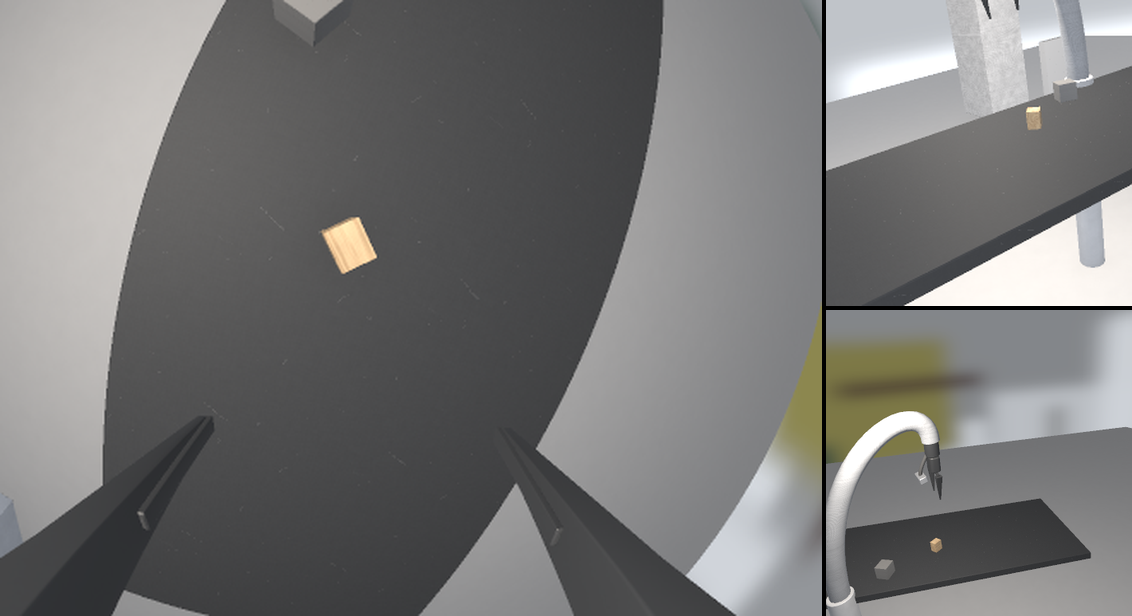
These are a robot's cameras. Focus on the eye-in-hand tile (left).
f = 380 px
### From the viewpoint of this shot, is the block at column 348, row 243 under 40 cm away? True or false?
true

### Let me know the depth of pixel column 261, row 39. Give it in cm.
About 27.1 cm.

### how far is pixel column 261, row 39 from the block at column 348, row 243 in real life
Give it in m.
Around 0.215 m, point to point.

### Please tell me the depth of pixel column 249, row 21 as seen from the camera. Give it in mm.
Close to 262 mm.

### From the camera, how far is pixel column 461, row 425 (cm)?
Its depth is about 42.0 cm.

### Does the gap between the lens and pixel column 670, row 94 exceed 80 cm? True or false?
true

